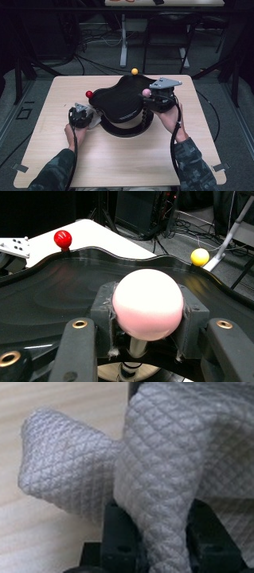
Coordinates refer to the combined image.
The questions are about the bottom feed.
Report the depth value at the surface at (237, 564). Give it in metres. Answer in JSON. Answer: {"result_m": 0.075}
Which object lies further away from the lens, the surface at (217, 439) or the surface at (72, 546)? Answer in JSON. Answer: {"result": "surface at (72, 546)"}
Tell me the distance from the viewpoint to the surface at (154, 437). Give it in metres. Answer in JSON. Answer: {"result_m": 0.084}
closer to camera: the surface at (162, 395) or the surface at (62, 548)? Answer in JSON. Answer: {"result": "surface at (162, 395)"}
